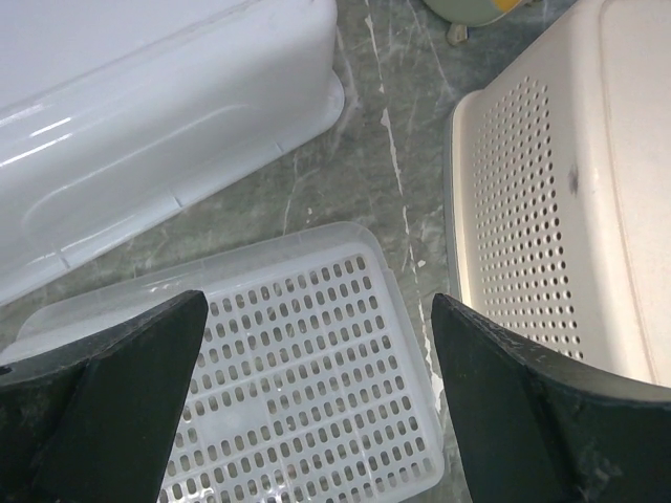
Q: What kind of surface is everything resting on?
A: The things are on a dark grey, marble-like surface with pale veins.
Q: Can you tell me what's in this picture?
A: Two dark gripper fingers reach over pale plastic containers, some with rows of small holes, with part of a green and yellow object at the top edge.
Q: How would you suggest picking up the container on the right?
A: Grip it by its rim.
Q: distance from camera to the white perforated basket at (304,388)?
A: Approximately 29.7 centimeters
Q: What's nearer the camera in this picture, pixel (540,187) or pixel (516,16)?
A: Pixel (540,187)
